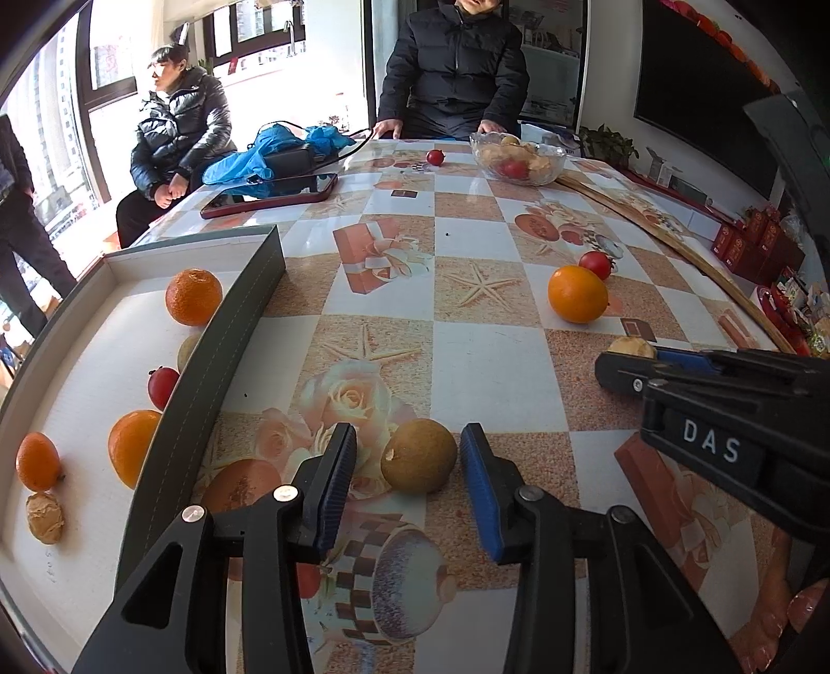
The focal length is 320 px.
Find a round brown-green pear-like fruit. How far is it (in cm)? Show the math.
Position in the image: (419, 455)
Endpoints: (387, 443), (451, 472)
Size in pixels = √((451 − 387)² + (472 − 443)²) = 70 px
Real size ≈ 2.5 cm
Depth = focal length × real size ÷ size in pixels = 320 × 2.5 ÷ 70 = 11.4 cm
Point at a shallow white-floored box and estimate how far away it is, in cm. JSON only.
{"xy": [218, 332], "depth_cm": 13.0}
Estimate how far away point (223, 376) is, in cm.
13.6
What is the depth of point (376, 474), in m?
0.117
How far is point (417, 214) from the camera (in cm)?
26.0
